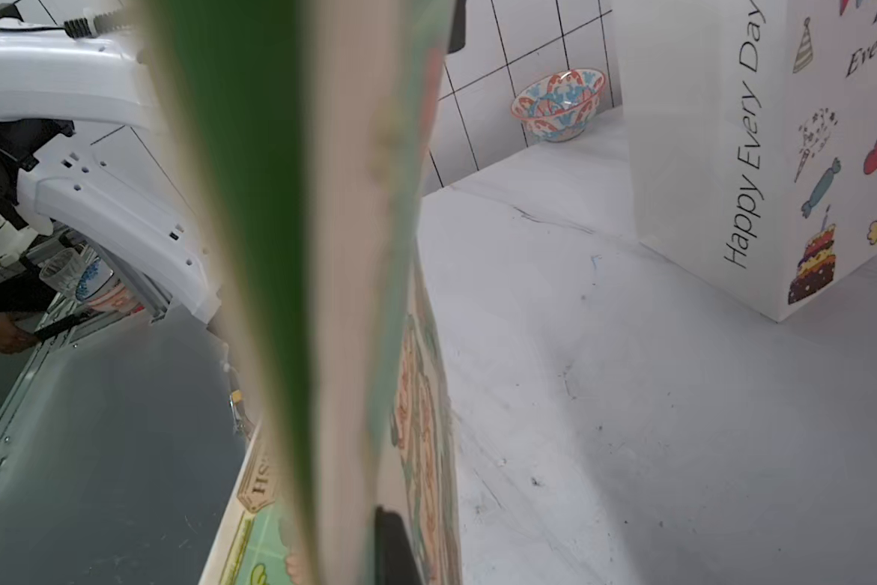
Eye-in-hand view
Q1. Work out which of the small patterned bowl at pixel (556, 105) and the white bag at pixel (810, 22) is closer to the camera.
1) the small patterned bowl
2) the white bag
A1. 2) the white bag

